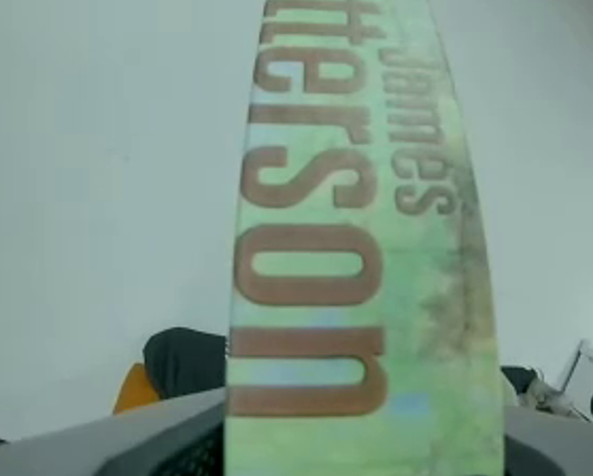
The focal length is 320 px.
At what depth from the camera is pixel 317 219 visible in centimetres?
7.0

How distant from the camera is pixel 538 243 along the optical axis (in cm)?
95.6

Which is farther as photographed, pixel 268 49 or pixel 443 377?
pixel 268 49

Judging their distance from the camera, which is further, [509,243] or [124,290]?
[509,243]

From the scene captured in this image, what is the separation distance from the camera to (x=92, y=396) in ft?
2.256

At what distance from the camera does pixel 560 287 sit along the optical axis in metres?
1.039

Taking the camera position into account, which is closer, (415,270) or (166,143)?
(415,270)

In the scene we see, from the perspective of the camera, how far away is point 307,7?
8.9 centimetres

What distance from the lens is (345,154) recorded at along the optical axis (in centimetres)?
7.5

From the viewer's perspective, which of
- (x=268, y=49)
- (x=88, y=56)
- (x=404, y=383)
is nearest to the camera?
(x=404, y=383)

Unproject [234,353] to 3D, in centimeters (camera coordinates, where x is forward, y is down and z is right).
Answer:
(6.3, 2.3, -1.3)

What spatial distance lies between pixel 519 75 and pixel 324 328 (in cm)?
117.8

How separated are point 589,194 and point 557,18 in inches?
28.62

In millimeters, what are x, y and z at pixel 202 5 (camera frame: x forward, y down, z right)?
(596, -504, -213)

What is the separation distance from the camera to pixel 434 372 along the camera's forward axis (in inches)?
2.38

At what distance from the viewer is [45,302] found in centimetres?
62.4

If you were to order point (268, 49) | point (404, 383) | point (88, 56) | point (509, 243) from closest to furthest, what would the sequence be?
point (404, 383) < point (268, 49) < point (88, 56) < point (509, 243)

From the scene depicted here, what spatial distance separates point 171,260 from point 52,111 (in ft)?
1.339

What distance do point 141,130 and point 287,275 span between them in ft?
2.235

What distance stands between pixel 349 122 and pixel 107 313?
2.502 feet

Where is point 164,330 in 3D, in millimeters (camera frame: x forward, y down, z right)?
(708, 214, -306)

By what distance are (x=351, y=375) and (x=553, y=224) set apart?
4.269 ft

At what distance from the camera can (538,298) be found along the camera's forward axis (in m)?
1.008
